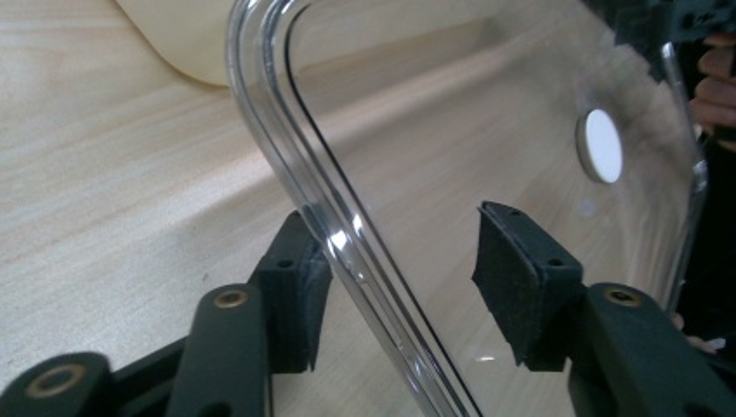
Give me the depth of the surface at (563, 204).
Options: 10.4 cm | 22.3 cm
22.3 cm

I want to know how far the surface at (452, 145) is from the camera.
Options: 38.9 cm | 27.7 cm | 19.8 cm | 54.5 cm
19.8 cm

Quick check: how far is the surface at (231, 299) from the surface at (264, 278)?
0.7 cm

Checking: how far is the surface at (473, 398) from my camera right now?
Options: 12.3 cm | 20.7 cm
12.3 cm

I'd like the distance from the camera to the surface at (49, 98).
Options: 27.7 cm | 7.9 cm | 18.2 cm | 12.0 cm
12.0 cm

Which one is less deep in the scene, the surface at (92, 153) or the surface at (231, 299)?
Options: the surface at (92, 153) | the surface at (231, 299)
the surface at (231, 299)

Compute the depth of the surface at (264, 278) in camera coordinates.
Options: 7.1 cm | 4.7 cm
7.1 cm

